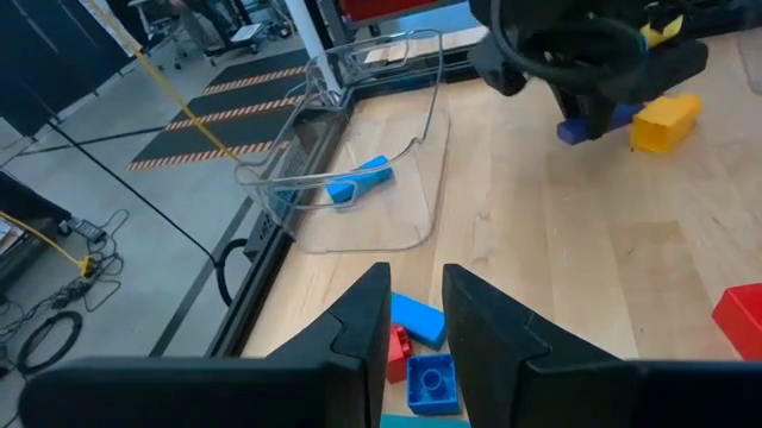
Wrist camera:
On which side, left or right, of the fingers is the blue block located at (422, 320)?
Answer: Easy: right.
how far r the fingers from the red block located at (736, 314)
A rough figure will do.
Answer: Distance is 23 cm.
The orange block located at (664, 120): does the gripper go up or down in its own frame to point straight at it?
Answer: It's up.
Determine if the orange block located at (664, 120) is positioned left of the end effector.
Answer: no
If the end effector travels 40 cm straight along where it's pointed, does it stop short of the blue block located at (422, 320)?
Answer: no
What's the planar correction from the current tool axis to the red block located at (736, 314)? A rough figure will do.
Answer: Go 19 cm right and 7 cm down.
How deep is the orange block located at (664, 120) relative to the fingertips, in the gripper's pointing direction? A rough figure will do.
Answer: 24 cm forward.
